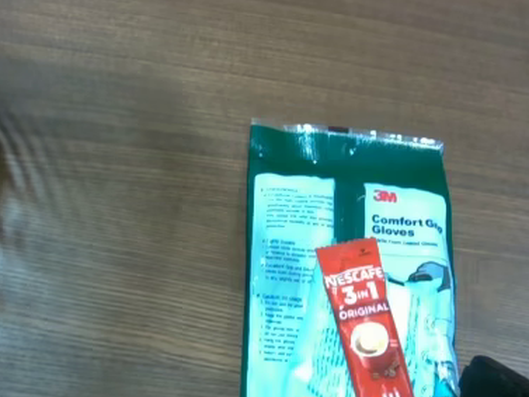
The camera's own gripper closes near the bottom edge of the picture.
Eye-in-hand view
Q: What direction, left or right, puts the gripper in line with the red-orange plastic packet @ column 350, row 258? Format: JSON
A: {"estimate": "right"}
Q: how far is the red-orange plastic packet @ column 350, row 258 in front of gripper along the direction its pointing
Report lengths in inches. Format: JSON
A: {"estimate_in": 5.3}
